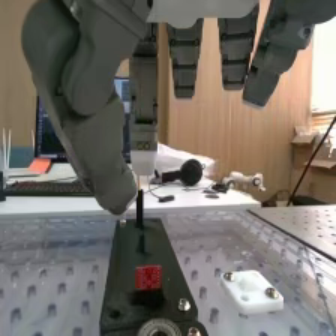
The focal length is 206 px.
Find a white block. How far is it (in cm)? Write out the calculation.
Position in the image: (254, 293)
Edge pixels: (226, 294), (276, 289)
Span in the image = sqrt((276 - 226)**2 + (294 - 289)**2) = 50 px
Real span ~ 4.1 cm
Depth = focal length * real span / span in the image = 206 * 4.1 / 50 = 16.9 cm
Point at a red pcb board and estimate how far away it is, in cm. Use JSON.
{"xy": [149, 278], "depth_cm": 16.1}
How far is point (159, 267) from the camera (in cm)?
16.1
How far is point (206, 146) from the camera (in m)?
2.728
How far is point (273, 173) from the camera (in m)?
3.020
